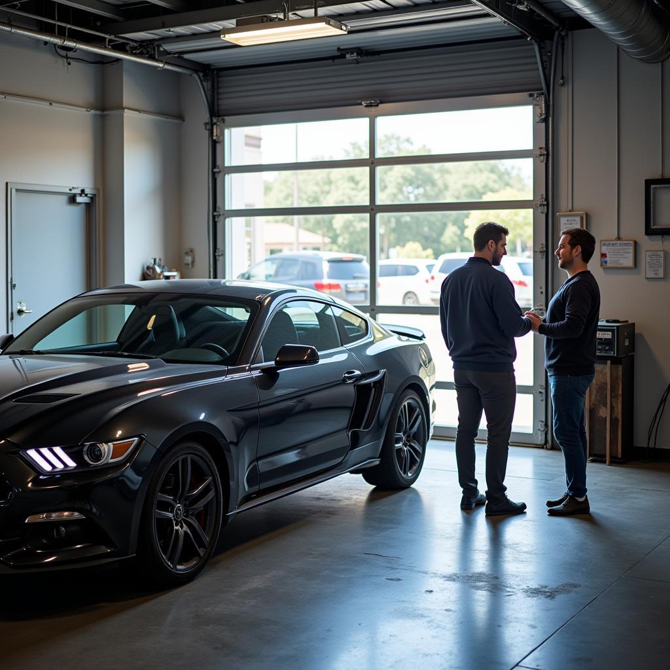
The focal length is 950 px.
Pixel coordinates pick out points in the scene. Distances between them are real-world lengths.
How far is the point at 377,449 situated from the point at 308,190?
4.20 meters

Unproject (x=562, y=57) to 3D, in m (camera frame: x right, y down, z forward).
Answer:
(2.01, -2.45, 8.38)

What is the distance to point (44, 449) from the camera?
395 cm

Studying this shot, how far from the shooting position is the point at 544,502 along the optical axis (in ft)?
21.0

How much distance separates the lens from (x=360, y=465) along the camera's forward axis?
6.04 metres

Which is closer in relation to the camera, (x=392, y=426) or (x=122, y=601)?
(x=122, y=601)

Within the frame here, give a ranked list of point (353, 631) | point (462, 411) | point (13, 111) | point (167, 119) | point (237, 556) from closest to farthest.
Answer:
point (353, 631), point (237, 556), point (462, 411), point (13, 111), point (167, 119)

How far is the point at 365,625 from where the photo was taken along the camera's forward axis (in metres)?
4.07

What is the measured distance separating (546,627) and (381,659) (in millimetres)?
791

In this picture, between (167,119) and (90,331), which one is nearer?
(90,331)

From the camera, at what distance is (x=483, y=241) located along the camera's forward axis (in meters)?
5.91

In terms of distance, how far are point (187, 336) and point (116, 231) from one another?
487cm

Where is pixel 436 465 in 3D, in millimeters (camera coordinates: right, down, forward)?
(825, 1059, 7711)

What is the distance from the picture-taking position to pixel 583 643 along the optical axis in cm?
385

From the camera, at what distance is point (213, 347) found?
5.10 metres

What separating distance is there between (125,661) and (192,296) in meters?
2.30

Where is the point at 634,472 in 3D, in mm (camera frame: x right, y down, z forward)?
(2379, 1090, 7555)

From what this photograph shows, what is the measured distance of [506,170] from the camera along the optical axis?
8781 millimetres

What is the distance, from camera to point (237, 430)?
4.73 m

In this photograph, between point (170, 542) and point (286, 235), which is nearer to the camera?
point (170, 542)

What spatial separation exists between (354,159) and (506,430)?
432 centimetres

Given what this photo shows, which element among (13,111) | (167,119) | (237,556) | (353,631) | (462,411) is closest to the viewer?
(353,631)

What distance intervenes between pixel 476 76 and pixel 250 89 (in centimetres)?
250
